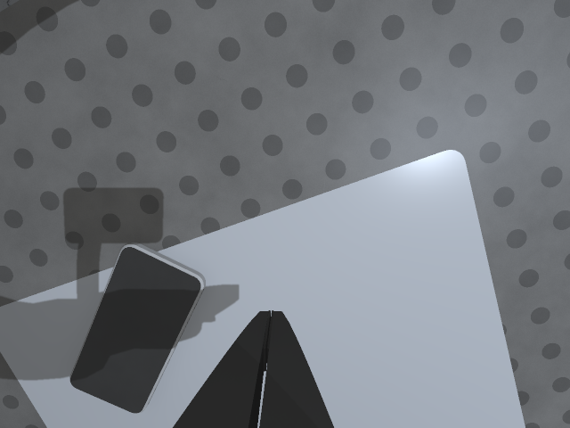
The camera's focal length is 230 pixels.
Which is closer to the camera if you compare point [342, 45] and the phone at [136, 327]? Pretty sure it's point [342, 45].
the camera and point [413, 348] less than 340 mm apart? Yes.
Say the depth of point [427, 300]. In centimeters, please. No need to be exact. The camera is 20 cm from point [427, 300].
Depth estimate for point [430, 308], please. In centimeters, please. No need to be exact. The camera is 20 cm from point [430, 308].
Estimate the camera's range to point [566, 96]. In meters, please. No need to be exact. It's roughly 0.17 m from the lens.
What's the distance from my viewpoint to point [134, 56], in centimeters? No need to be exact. The camera is 17 cm from point [134, 56].
